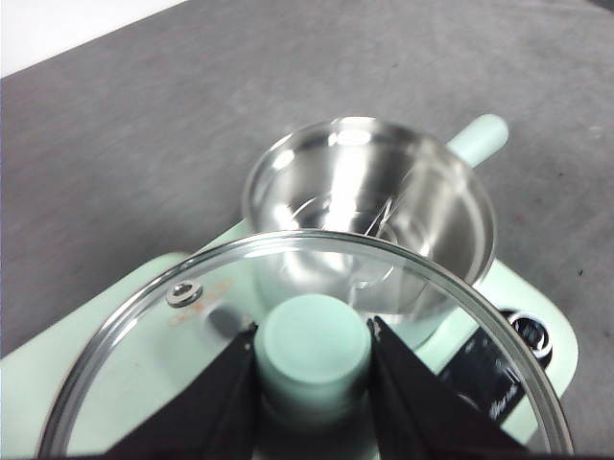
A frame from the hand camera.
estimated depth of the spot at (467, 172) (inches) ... 12
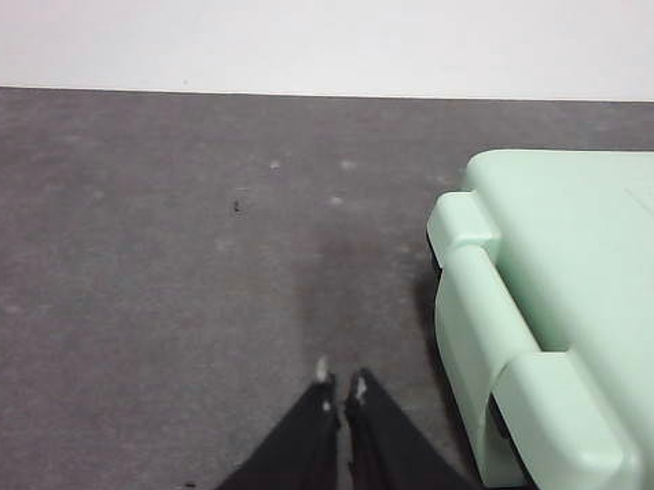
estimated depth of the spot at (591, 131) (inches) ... 25
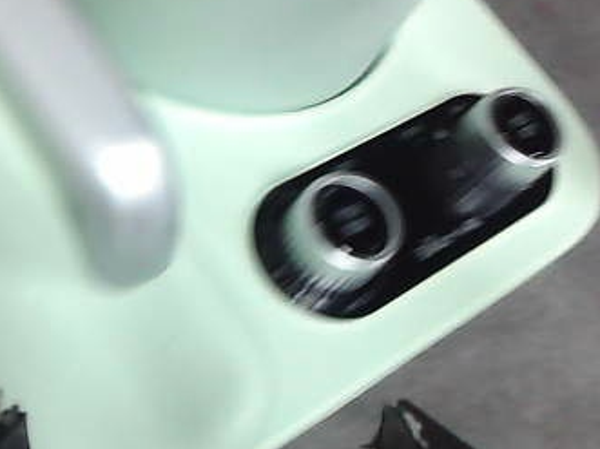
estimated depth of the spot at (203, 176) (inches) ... 10
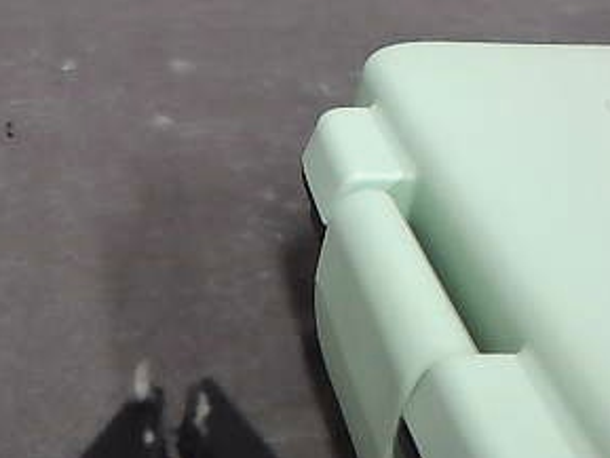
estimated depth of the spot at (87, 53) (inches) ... 21
